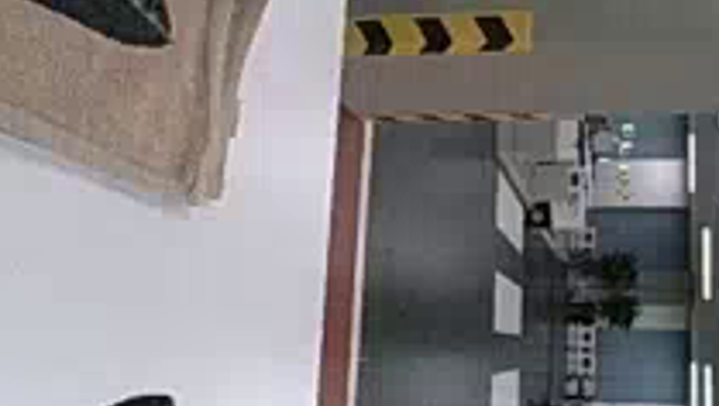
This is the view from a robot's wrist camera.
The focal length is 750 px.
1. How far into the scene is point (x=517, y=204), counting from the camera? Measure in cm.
797.0 cm
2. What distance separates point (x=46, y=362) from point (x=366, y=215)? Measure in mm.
3053 mm
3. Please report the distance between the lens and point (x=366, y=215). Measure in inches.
133.4 in
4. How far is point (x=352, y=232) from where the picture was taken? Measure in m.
3.200 m
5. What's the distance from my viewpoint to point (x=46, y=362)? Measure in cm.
34.2 cm
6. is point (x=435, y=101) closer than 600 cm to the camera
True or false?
True
